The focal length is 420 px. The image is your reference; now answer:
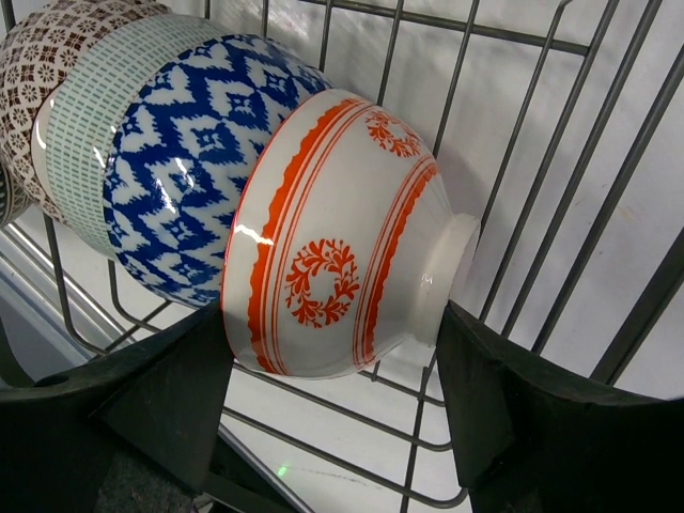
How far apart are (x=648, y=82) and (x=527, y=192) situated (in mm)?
63

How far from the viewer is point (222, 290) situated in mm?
122

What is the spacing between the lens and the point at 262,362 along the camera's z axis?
0.442 feet

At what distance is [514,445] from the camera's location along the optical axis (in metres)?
0.073

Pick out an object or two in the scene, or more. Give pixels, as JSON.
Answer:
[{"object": "rack", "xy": [340, 403]}]

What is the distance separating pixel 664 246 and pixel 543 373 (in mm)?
159

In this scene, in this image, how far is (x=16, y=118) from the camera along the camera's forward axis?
151 mm

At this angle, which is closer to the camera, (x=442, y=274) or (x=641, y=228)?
(x=442, y=274)

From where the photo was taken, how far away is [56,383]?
7.5 centimetres

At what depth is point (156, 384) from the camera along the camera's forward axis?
0.089 m

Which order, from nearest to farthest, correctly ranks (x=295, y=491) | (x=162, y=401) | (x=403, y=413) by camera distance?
(x=162, y=401)
(x=403, y=413)
(x=295, y=491)

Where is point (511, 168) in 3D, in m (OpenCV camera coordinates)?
(0.077, -0.041, 0.200)

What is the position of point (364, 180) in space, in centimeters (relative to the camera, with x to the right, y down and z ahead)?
(0.4, -2.1, 11.9)

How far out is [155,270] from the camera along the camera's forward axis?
0.472ft

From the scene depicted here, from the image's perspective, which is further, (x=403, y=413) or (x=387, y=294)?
(x=403, y=413)

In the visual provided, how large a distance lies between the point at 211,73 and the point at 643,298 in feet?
0.450

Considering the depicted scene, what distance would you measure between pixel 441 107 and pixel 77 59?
15.0 cm

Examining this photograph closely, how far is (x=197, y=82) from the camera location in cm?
12.9
